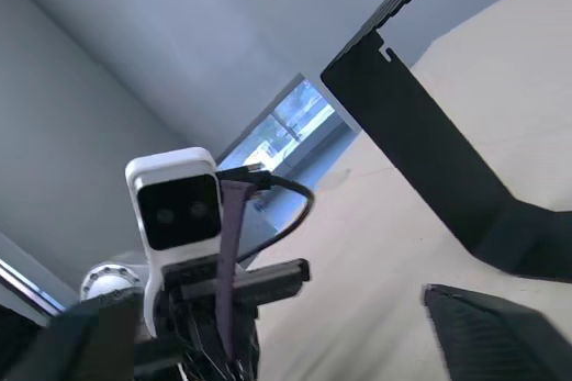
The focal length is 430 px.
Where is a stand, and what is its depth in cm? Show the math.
Pixel: (442, 169)
Endpoints: (361, 29), (565, 281)
Span in pixels = sqrt((565 - 361)**2 + (281 - 29)**2) = 324 px
Real span ~ 17.8 cm
Depth = focal length * real span / span in pixels = 430 * 17.8 / 324 = 23.6 cm
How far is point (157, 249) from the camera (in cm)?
22.9
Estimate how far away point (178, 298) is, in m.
0.21
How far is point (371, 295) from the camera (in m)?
0.38
